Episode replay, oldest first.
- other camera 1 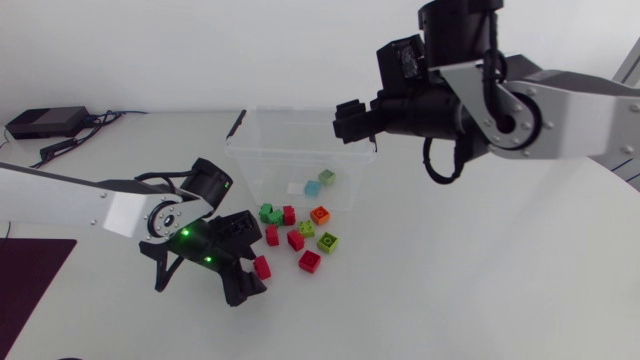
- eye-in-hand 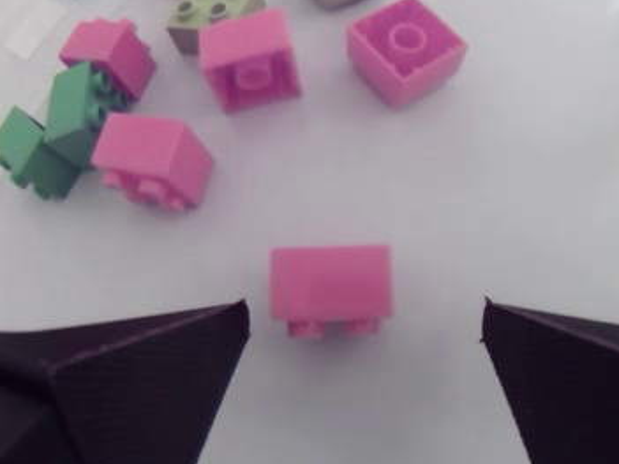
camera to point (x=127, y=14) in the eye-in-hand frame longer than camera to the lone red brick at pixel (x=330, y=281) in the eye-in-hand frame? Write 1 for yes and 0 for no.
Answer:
1
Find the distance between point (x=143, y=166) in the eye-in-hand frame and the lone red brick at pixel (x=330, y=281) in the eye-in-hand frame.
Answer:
The distance from point (x=143, y=166) in the eye-in-hand frame to the lone red brick at pixel (x=330, y=281) in the eye-in-hand frame is 67mm.
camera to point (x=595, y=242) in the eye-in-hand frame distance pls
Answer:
Looking through the camera, point (x=595, y=242) in the eye-in-hand frame is about 124mm away.
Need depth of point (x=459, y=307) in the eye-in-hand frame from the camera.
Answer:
Point (x=459, y=307) in the eye-in-hand frame sits 126mm from the camera.
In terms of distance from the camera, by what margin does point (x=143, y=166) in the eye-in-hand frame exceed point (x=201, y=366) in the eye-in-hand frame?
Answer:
How much farther point (x=143, y=166) in the eye-in-hand frame is than point (x=201, y=366) in the eye-in-hand frame from the camera: 30mm.
